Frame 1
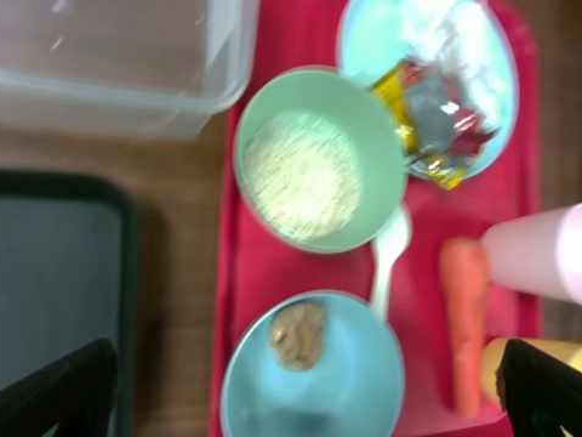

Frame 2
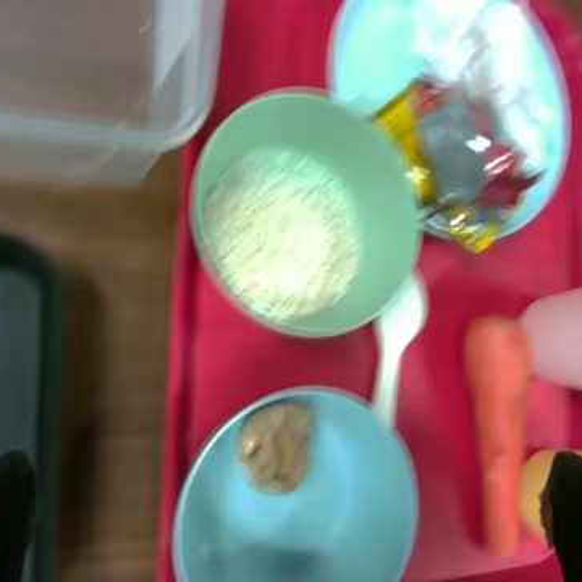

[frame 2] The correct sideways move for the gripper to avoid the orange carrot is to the left.
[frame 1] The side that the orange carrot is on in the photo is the right.
